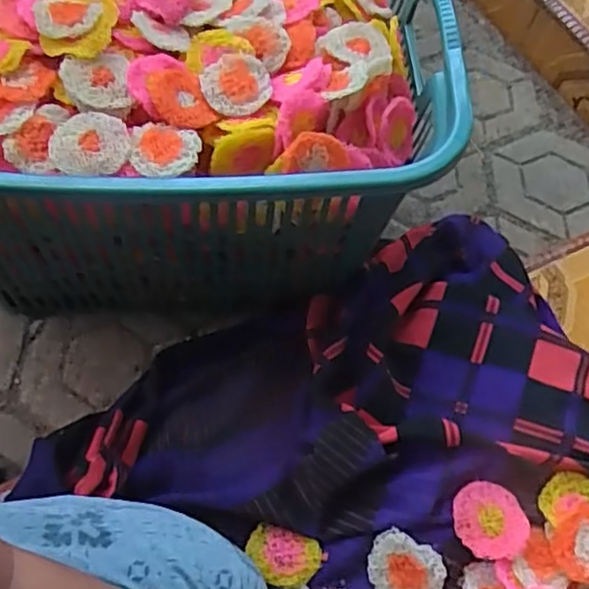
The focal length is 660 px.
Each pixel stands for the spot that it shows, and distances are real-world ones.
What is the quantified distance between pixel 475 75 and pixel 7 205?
0.79 metres

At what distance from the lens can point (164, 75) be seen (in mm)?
585

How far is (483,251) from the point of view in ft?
2.54

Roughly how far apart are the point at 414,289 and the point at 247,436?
0.23 m

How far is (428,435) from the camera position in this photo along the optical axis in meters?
0.64

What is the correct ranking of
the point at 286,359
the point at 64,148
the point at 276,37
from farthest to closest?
the point at 286,359 → the point at 276,37 → the point at 64,148

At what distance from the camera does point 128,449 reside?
2.077 ft

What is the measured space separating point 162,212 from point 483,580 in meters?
0.44

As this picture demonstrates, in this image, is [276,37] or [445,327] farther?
[445,327]

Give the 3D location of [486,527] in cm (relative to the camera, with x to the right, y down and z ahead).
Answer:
(17.3, 21.1, 62.1)

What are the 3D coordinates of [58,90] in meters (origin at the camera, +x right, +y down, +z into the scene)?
(-0.207, -0.178, 0.565)

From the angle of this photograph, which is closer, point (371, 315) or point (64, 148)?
point (64, 148)

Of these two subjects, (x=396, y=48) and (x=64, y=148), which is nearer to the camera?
(x=64, y=148)

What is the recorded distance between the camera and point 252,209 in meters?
0.60

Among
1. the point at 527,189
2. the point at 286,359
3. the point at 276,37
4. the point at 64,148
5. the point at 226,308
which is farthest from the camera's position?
the point at 527,189

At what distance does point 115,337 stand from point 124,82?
1.093 feet

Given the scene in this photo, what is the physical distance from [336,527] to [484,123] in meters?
0.66

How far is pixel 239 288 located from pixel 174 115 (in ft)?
0.78

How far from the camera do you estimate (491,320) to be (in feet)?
2.33

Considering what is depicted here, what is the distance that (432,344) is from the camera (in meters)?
0.71

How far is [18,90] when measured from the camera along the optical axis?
22.35 inches

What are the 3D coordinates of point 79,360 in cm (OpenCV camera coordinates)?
(-25.6, 7.8, 78.1)

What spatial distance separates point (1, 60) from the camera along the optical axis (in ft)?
1.91
